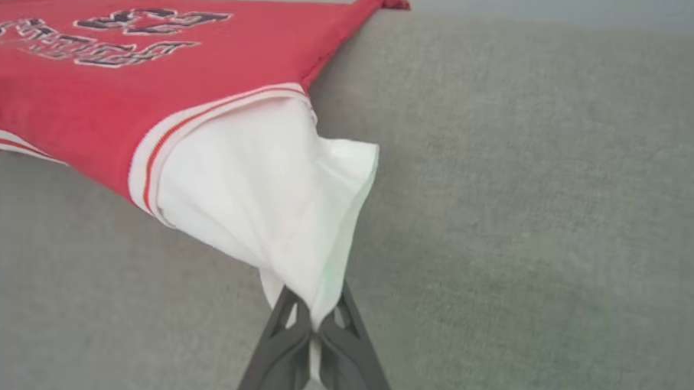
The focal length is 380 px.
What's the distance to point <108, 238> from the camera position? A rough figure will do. The depth is 23 centimetres.
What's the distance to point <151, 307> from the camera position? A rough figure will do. The depth is 20 centimetres.
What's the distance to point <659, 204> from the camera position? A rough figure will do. The depth is 21 centimetres.
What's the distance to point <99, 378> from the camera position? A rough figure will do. The depth is 19 centimetres.
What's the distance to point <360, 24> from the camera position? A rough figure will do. The depth is 28 centimetres.
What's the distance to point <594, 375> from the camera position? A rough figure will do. The depth is 18 centimetres.
